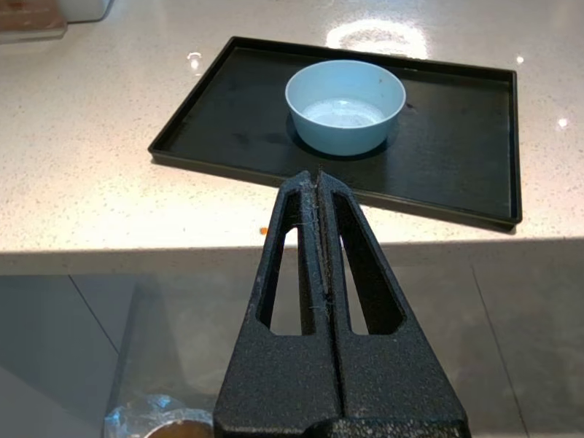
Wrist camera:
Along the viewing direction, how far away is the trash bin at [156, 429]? 803 mm
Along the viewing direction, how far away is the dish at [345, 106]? 533 mm
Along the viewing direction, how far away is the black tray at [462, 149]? 489 mm
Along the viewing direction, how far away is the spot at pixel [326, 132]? 454 mm
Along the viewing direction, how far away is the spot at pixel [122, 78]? 584 mm
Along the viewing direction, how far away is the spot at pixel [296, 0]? 727 mm
